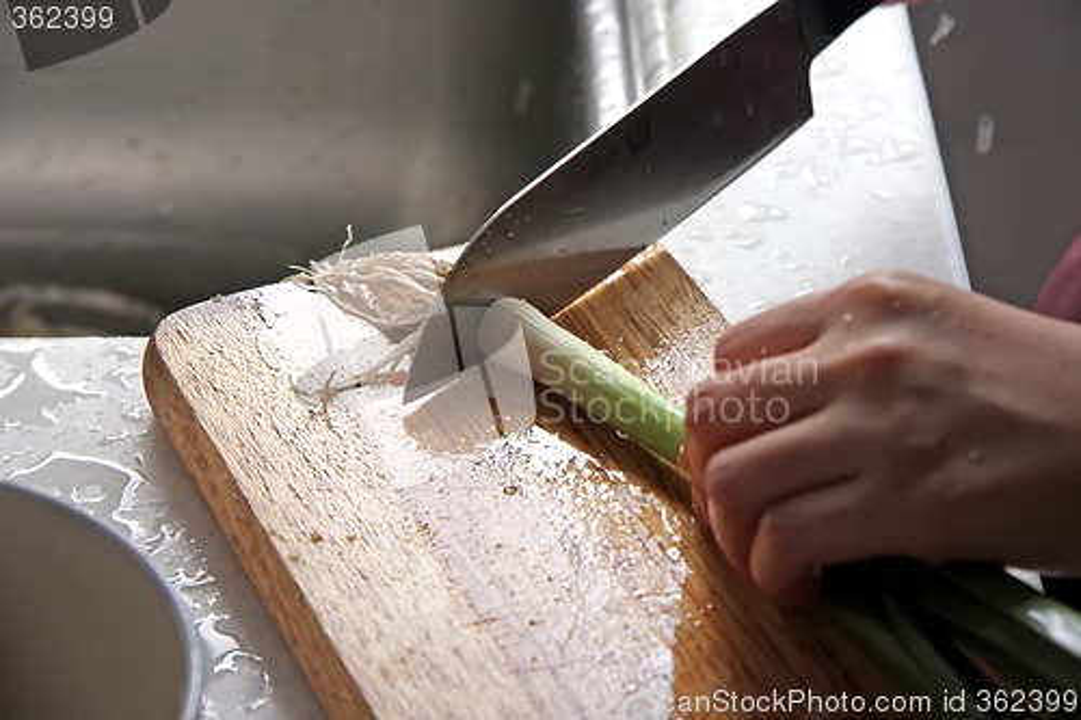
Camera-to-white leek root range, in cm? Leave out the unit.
94.8
